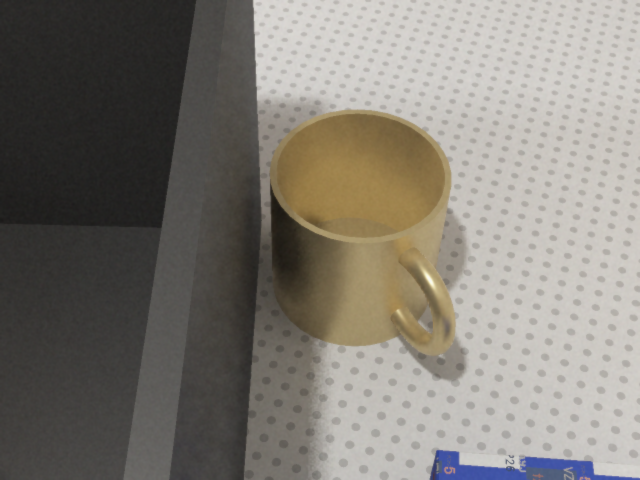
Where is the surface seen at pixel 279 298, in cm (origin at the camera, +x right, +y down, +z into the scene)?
(-2.0, 2.9, 49.2)

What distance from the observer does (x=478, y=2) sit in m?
0.655

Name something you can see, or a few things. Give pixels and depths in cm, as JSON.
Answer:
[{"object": "mug", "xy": [361, 198], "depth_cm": 51.7}]

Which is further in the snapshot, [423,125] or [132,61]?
[423,125]

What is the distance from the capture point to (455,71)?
612 mm

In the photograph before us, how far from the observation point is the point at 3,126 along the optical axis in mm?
467

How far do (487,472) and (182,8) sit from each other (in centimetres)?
22.9

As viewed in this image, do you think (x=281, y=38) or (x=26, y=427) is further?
(x=281, y=38)

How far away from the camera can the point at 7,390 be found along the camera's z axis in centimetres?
46.0

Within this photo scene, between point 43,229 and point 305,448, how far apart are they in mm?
187

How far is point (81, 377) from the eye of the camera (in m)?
0.465

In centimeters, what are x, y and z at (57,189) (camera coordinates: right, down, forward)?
(-13.3, -2.6, 50.1)

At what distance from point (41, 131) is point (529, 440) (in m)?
0.270

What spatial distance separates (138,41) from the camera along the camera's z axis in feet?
1.397

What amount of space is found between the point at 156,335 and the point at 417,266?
8.56 inches

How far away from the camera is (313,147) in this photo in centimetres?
47.9

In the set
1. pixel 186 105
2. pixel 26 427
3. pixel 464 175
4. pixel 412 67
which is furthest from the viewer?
pixel 412 67

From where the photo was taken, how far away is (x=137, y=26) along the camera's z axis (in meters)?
0.420
